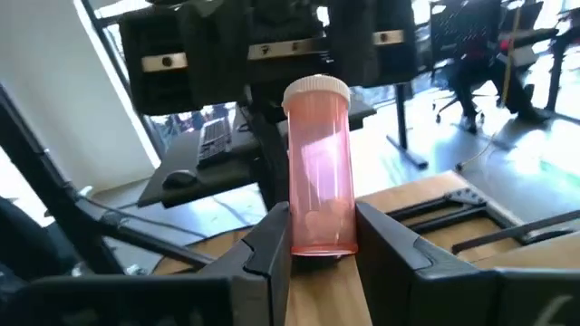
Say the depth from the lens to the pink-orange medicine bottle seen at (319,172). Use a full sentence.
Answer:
The distance from the camera to the pink-orange medicine bottle seen at (319,172) is 0.10 metres.
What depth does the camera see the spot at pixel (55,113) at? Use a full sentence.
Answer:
From the viewpoint of this photo, the spot at pixel (55,113) is 3.06 metres away.
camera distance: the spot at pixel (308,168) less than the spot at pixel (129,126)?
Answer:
yep
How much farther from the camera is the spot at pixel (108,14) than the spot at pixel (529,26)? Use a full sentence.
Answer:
Along the depth axis, the spot at pixel (108,14) lies beyond the spot at pixel (529,26) by 0.88 metres.
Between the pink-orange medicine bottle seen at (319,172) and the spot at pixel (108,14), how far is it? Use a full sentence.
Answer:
In the real scene, the spot at pixel (108,14) and the pink-orange medicine bottle seen at (319,172) are separated by 3.83 metres, point to point.
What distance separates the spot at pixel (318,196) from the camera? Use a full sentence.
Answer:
The spot at pixel (318,196) is at a depth of 0.10 metres.
